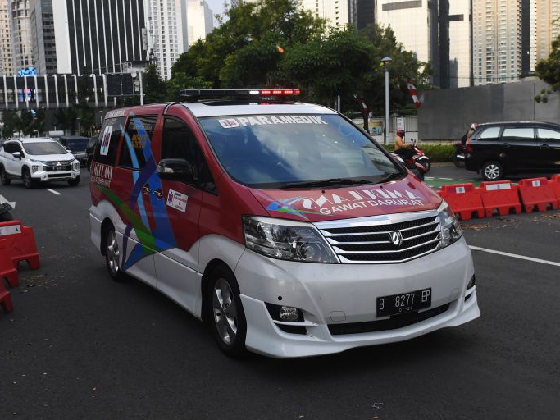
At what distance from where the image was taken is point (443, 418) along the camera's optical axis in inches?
173

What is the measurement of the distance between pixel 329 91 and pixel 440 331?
29.7 m

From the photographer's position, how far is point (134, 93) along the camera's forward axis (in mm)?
61327

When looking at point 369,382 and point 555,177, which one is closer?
point 369,382

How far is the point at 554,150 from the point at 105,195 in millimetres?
14631

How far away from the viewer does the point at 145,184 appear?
7211mm

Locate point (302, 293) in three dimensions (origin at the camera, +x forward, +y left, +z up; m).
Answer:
(4.92, -0.15, -0.55)

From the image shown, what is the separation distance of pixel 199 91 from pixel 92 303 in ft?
8.01

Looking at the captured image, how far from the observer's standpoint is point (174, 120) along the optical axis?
6.79 meters

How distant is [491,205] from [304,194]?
8.72 m

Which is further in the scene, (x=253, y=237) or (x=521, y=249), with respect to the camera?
(x=521, y=249)

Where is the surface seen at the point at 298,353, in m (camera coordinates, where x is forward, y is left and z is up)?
(4.97, -0.12, -0.97)

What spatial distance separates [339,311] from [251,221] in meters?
0.90

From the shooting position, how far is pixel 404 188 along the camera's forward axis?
575 cm

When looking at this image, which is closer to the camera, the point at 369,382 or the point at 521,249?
the point at 369,382

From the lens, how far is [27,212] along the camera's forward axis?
53.8 ft

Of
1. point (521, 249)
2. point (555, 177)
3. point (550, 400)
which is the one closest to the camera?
point (550, 400)

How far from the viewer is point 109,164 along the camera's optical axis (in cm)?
834

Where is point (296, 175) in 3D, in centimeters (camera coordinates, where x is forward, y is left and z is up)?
(580, -13, 27)

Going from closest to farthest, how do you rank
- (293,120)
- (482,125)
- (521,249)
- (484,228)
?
(293,120), (521,249), (484,228), (482,125)

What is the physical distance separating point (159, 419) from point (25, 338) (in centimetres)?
238

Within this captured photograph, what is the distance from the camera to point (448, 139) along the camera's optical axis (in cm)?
3748

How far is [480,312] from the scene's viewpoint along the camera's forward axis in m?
6.29
